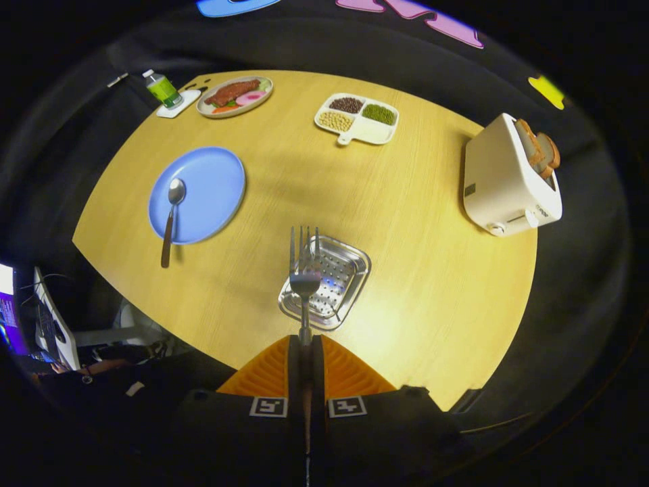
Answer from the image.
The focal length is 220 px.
By my estimate, the surface at (334, 358) is eleven centimetres from the camera.
The distance between the camera and the surface at (152, 322) comes out to ninety-four centimetres.
Taking depth into account, the surface at (349, 122) and the surface at (392, 237) are twenty-seven centimetres apart.
Of the surface at (349, 122) and the surface at (245, 260), the more remote from the camera is the surface at (349, 122).
The estimated depth of the surface at (448, 224) from the camera is thirty-three centimetres.
